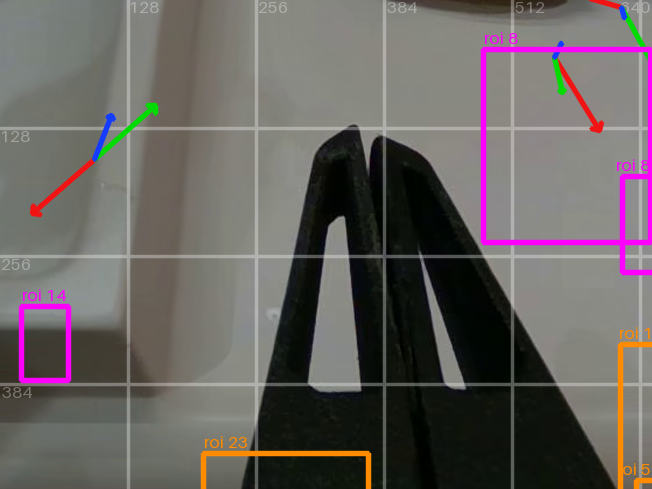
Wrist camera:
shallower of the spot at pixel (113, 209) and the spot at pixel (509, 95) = The spot at pixel (113, 209).
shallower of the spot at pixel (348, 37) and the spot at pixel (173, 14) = The spot at pixel (173, 14).
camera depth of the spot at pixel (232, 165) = 0.306 metres.
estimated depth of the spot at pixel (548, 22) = 0.344 metres.
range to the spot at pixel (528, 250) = 0.294 metres.
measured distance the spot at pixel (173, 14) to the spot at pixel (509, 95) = 0.147 metres.
